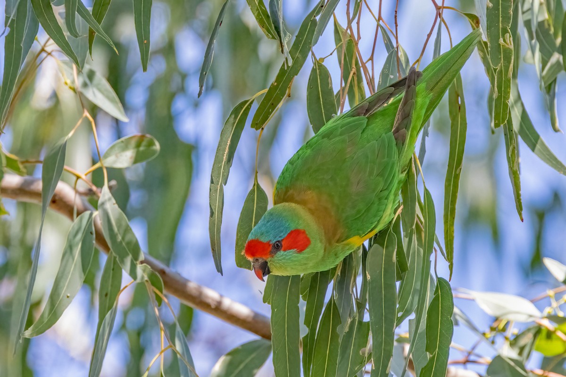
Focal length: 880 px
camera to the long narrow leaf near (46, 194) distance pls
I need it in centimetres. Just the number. 54.7
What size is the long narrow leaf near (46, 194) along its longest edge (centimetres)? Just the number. 13.0
